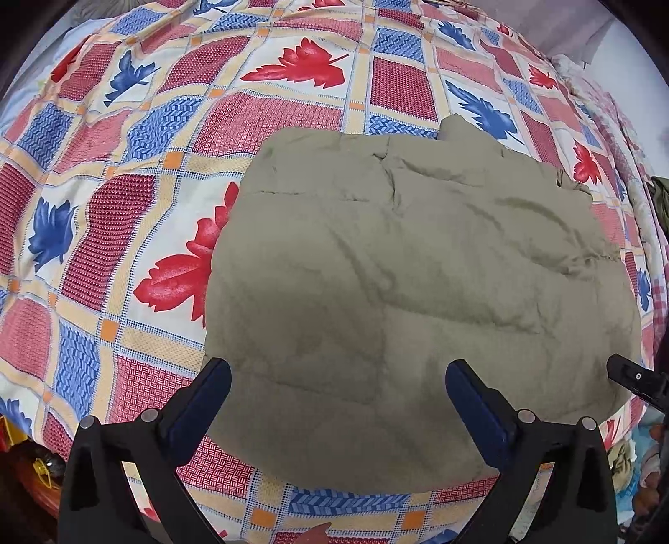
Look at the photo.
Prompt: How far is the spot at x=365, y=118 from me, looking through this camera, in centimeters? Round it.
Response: Maybe 25 centimeters.

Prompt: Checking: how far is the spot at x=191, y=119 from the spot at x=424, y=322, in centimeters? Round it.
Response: Best guess: 30 centimeters.

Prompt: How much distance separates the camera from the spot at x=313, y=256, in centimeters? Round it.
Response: Looks like 14 centimeters.

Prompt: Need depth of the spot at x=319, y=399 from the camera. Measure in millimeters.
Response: Roughly 131 millimeters.

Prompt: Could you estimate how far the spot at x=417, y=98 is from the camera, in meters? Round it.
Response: Looks like 0.29 meters.

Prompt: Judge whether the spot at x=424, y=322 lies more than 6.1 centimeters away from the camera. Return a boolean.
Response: true

